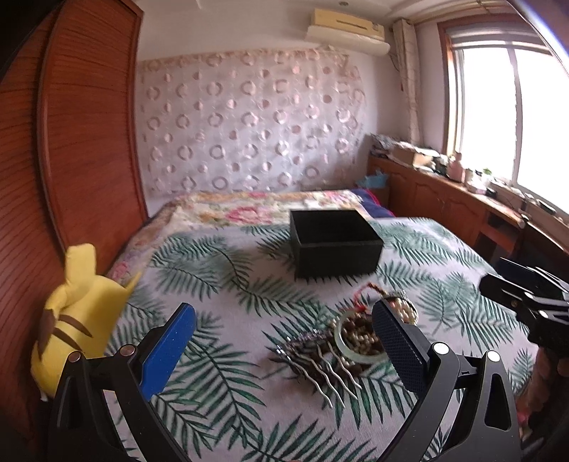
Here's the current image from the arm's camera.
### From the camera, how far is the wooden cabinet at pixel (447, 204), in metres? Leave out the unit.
1.220

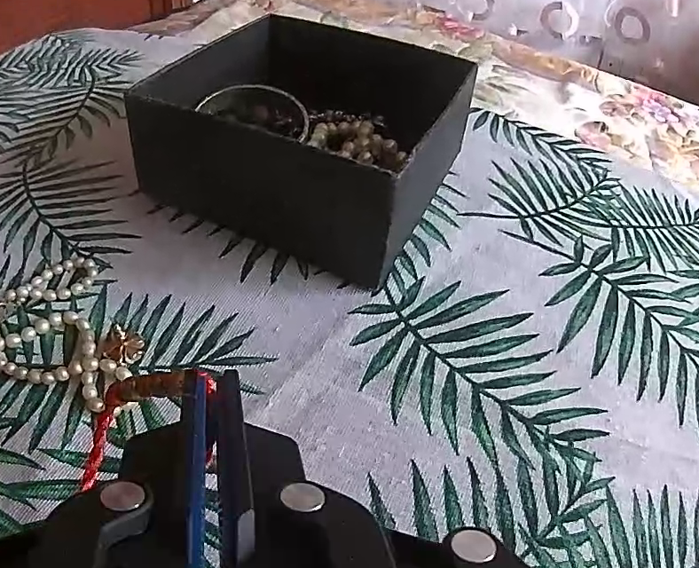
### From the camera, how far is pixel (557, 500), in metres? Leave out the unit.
0.167

